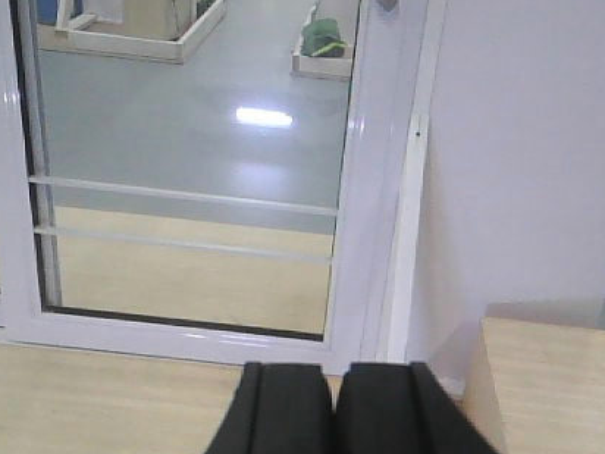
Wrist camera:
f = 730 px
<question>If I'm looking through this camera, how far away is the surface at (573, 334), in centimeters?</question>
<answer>That's 133.3 cm.</answer>
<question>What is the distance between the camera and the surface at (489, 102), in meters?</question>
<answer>Depth: 1.214 m.</answer>
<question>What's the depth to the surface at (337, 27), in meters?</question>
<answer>It's about 1.192 m away.</answer>
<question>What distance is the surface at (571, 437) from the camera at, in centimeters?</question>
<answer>Around 109.4 cm.</answer>
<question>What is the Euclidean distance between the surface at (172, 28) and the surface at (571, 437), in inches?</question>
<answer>Roughly 35.7 in.</answer>
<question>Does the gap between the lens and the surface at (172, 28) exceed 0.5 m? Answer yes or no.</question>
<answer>yes</answer>
